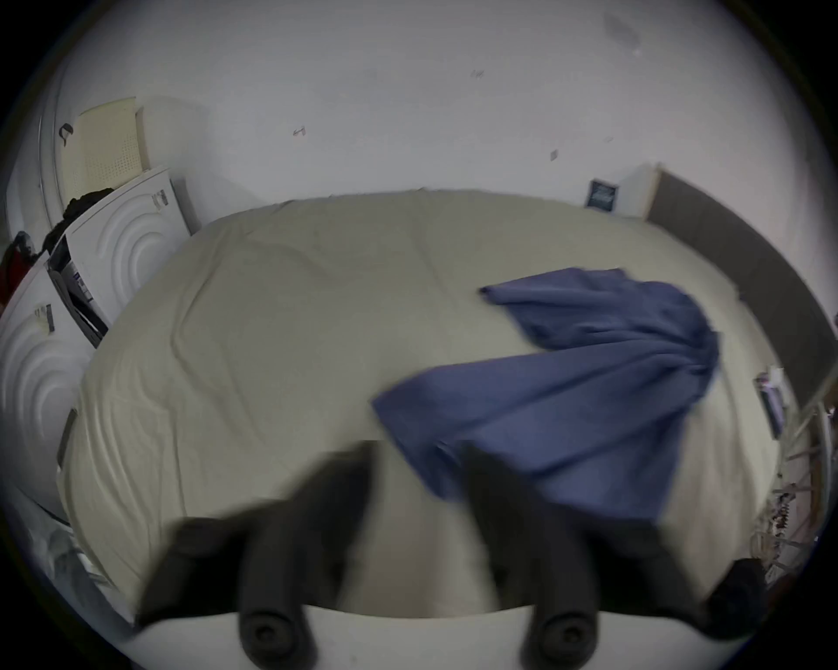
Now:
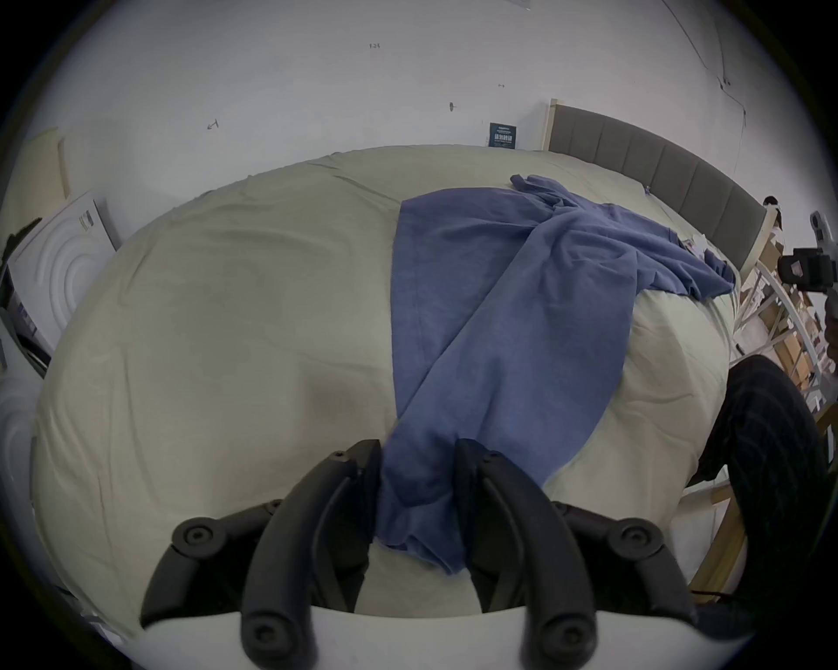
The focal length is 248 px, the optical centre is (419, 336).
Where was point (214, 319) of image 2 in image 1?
[260, 461]
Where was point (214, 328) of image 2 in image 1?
[260, 475]
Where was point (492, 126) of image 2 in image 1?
[593, 184]
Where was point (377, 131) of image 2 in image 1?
[472, 170]
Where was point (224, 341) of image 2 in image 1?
[269, 498]
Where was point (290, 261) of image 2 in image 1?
[342, 413]
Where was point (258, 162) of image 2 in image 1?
[341, 180]
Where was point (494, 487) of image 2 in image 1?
on the gripper
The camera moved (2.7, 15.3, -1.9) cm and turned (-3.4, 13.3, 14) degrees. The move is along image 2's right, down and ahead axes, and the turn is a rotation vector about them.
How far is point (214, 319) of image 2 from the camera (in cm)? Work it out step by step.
In image 1: (260, 461)
Lens distortion: too large to triangulate
Depth: about 16.6 cm
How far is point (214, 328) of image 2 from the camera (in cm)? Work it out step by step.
In image 1: (260, 475)
Lens distortion: too large to triangulate
Depth: about 16.0 cm
